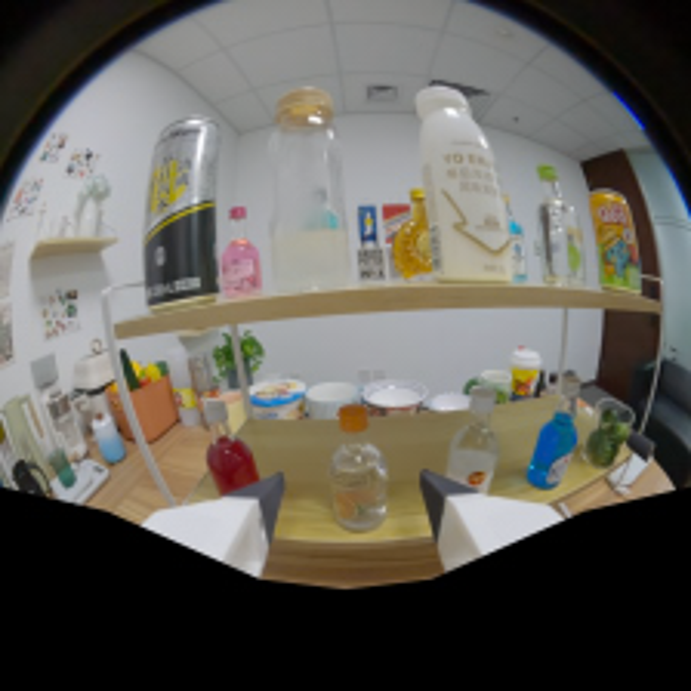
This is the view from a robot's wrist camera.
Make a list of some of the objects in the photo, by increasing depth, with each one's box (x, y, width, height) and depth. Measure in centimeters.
- black and silver can: [145, 114, 74, 198], 12.1 cm
- white yogurt bottle: [416, 86, 96, 198], 12.1 cm
- clear glass bottle: [268, 86, 84, 207], 13.1 cm
- clear bottle with orange cap: [330, 404, 59, 127], 15.1 cm
- clear glass bottle: [528, 373, 52, 117], 15.3 cm
- clear glass bottle: [447, 386, 53, 108], 15.6 cm
- red liquid bottle: [204, 398, 55, 96], 17.0 cm
- clear glass bottle: [503, 194, 25, 90], 21.1 cm
- yellow glass bottle: [392, 188, 40, 93], 23.3 cm
- pink bottle: [222, 207, 40, 89], 24.3 cm
- white bowl: [305, 383, 56, 37], 55.1 cm
- white yogurt bottle: [512, 346, 31, 55], 56.2 cm
- white bowl: [426, 392, 43, 21], 61.1 cm
- green potted plant: [213, 330, 52, 59], 133.8 cm

